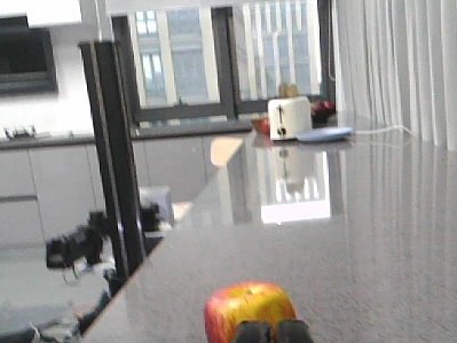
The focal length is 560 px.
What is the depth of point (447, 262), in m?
0.649
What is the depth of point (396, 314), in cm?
51.7
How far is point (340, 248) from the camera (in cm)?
74.6
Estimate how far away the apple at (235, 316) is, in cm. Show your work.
Actual span: about 6.7 cm
Opposite edges: (205, 334), (283, 289)
Apparent span = sqrt((283 - 205)^2 + (334 - 289)^2) = 90 px
Distance from the camera = focal length * actual span / apparent span = 560 * 6.7 / 90 = 41.7 cm
